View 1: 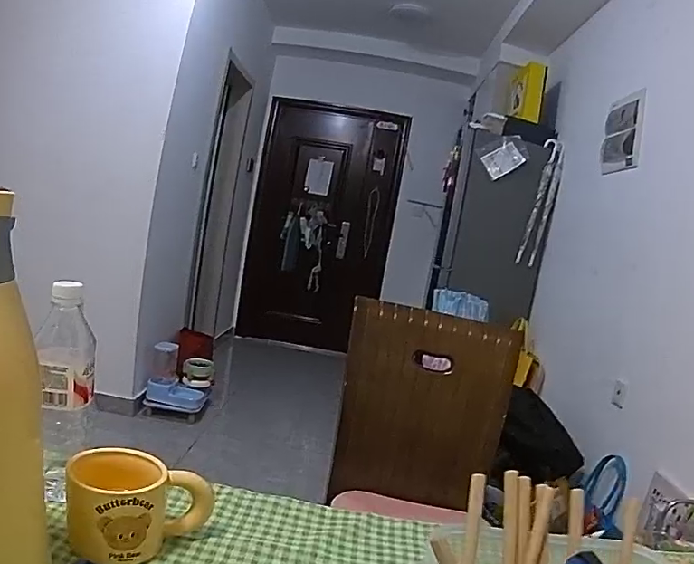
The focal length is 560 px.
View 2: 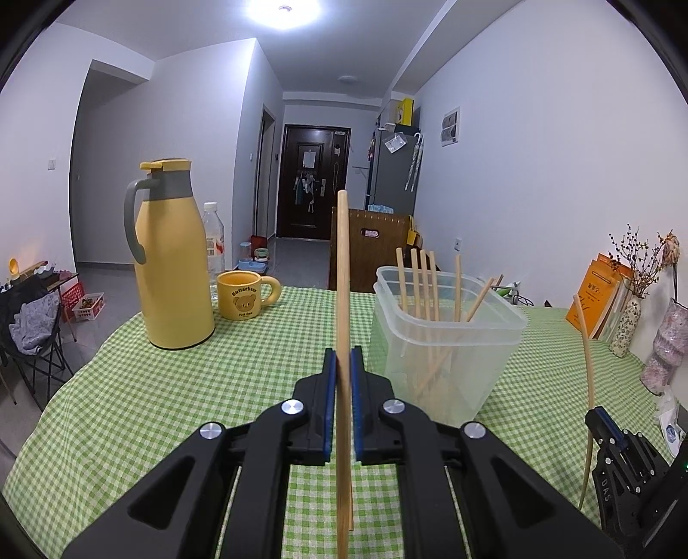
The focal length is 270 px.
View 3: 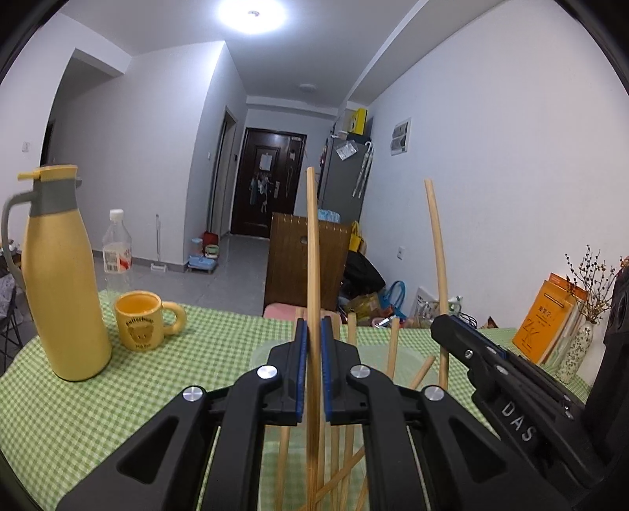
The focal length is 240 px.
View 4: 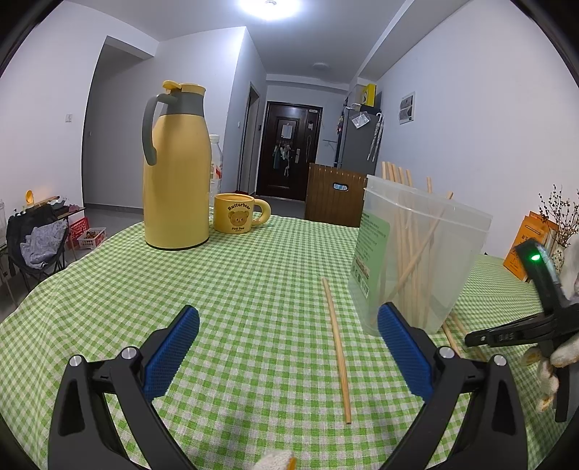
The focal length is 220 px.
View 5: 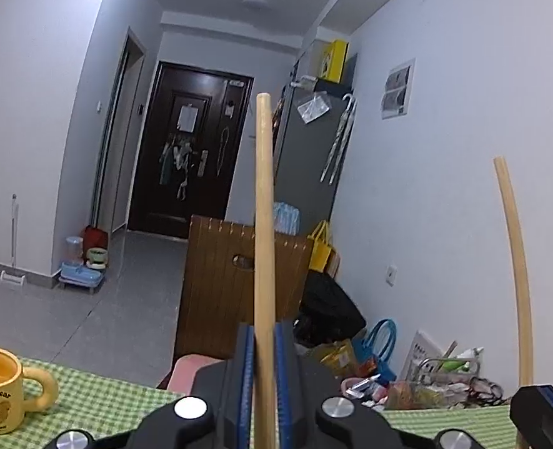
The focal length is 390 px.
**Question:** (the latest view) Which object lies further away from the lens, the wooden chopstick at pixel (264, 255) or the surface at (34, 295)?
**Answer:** the surface at (34, 295)

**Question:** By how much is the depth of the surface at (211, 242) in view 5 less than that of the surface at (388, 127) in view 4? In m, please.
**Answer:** 1.17 meters

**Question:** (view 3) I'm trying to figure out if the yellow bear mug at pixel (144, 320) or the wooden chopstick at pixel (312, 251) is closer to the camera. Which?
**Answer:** the wooden chopstick

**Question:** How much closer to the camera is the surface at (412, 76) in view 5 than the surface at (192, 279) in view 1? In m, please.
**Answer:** 1.47 meters

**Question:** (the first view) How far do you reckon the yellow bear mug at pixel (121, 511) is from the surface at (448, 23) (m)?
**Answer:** 4.02 meters

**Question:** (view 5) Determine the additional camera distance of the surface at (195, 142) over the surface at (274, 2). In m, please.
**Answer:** 1.15 meters

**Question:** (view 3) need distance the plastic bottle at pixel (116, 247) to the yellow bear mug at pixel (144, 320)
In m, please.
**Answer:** 0.17 meters

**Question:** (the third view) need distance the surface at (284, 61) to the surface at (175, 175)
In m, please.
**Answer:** 1.98 meters

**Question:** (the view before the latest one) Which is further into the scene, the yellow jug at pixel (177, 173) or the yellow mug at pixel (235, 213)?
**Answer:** the yellow mug

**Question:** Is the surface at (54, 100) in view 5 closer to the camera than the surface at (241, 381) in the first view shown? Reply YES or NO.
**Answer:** YES

